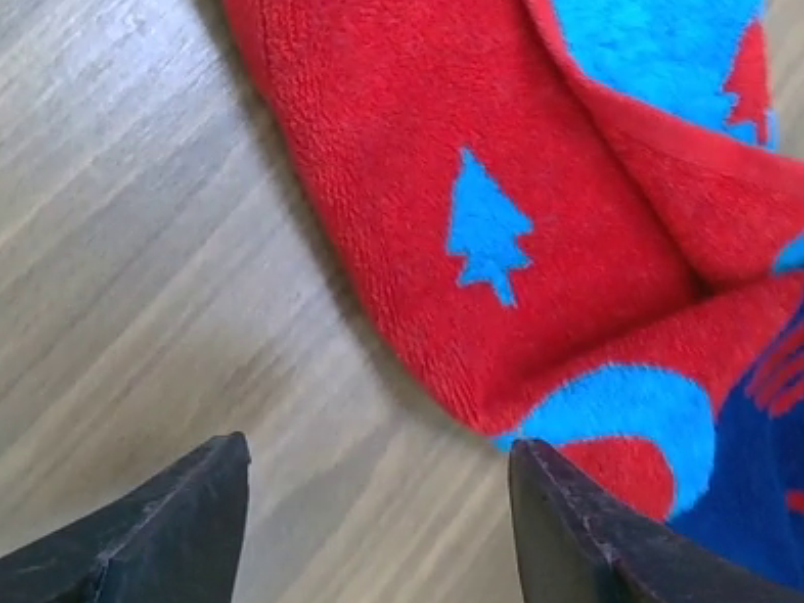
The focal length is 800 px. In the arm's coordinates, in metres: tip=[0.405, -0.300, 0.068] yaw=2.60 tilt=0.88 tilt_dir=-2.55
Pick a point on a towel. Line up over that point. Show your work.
Towel: at (506, 58)
Spot straight below the gripper: (293, 412)
Offset right in the picture ≈ 0.055 m
Offset up in the picture ≈ 0.087 m
Picture right, in the arm's axes = (cos(yaw), sin(yaw)) = (cos(2.60), sin(2.60)) = (-0.857, 0.516)
Picture up, in the arm's axes = (-sin(yaw), cos(yaw)) = (-0.516, -0.857)
Move = offset right · picture right + offset up · picture up = 0.055 · (-0.857, 0.516) + 0.087 · (-0.516, -0.857) = (-0.092, -0.046) m
Goal = tip + move = (0.405, -0.300) + (-0.092, -0.046) = (0.313, -0.346) m
Distance to move = √((-0.092)² + (-0.046)²) = 0.103 m
Lined up before the move (within 0.02 m)? 0.103 ≥ 0.02, so no
